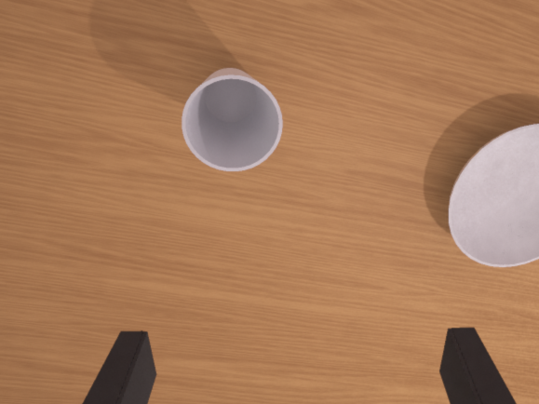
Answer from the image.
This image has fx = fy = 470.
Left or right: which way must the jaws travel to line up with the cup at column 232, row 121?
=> Left.
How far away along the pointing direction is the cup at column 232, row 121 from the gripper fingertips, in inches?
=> 13.7 in.
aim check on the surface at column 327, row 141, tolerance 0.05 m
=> No.
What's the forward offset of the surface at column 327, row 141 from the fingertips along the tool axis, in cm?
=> 36.3 cm.
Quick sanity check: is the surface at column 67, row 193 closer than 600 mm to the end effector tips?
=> Yes.
